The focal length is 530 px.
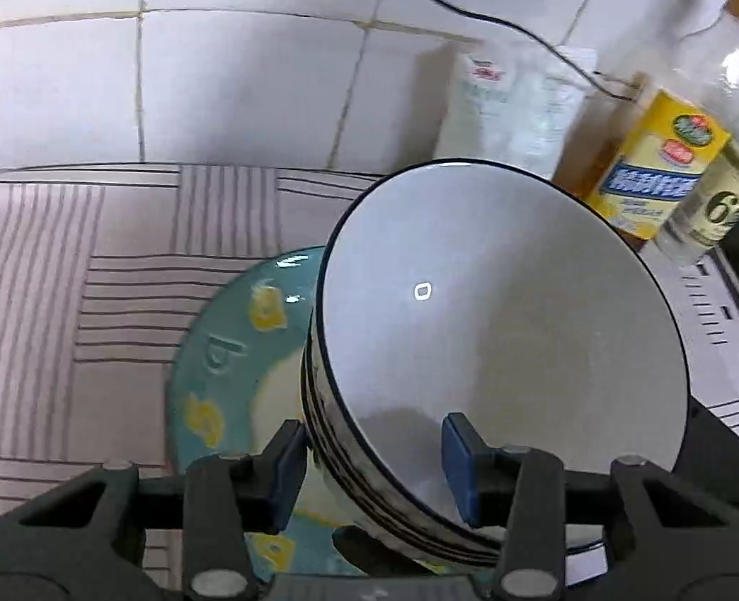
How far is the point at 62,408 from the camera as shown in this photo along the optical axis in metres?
0.231

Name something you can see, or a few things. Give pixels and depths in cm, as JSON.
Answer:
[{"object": "top grey bowl", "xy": [498, 323], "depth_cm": 18.8}, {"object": "tiled wall", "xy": [238, 76], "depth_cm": 30.8}, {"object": "teal plate", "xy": [222, 358], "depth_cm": 24.2}]

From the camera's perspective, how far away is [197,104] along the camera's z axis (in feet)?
1.035

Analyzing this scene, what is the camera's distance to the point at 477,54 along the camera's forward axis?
32.2 cm

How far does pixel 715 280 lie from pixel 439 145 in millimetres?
342

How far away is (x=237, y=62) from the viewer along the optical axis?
0.985 ft

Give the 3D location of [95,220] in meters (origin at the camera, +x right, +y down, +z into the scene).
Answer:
(-0.171, -0.051, 0.304)

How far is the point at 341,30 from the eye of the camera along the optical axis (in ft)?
0.988

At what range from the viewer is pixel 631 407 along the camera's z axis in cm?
16.8

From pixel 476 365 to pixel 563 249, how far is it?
5.2cm

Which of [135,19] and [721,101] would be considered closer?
[135,19]

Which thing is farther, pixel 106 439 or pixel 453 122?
pixel 453 122

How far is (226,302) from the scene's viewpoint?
0.252 m

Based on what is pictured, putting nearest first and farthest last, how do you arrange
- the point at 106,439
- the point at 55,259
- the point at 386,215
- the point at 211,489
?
1. the point at 211,489
2. the point at 386,215
3. the point at 106,439
4. the point at 55,259

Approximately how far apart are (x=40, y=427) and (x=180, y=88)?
214 millimetres

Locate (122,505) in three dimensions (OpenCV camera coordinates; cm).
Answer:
(-4.0, 3.3, 7.6)

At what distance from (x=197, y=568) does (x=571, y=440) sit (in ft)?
0.479

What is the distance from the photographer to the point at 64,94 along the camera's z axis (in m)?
0.277
